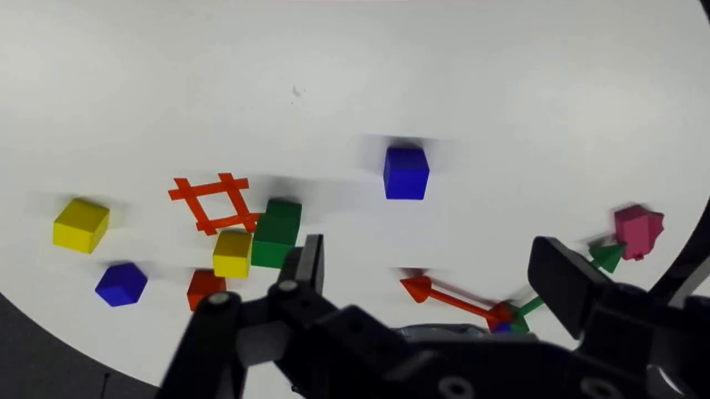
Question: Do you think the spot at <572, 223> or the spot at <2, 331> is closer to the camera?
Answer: spot at <572, 223>

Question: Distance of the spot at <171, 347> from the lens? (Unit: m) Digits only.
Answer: 0.820

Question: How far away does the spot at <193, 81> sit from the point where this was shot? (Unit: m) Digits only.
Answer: 0.454

